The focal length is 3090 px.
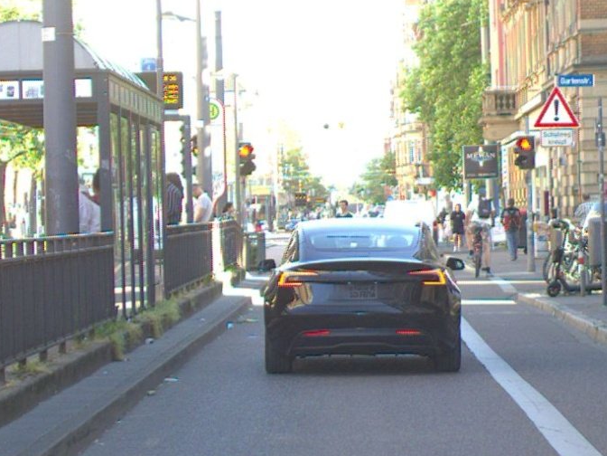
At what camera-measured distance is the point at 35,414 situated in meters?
19.7

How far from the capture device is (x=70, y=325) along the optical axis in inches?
935

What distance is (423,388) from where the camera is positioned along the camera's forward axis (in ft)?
85.9

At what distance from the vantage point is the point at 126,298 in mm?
28790

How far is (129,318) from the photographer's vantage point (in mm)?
28961

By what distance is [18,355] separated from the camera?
20411 millimetres

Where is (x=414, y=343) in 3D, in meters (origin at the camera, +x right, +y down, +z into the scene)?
(1.00, 1.03, 27.81)

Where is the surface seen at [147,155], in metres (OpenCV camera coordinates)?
(-1.60, -0.74, 31.84)

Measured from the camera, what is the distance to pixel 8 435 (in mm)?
18573

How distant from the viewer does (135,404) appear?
2205 cm

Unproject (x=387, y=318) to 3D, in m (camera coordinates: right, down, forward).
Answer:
(0.76, 0.81, 27.87)

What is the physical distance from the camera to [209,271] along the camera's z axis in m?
42.1
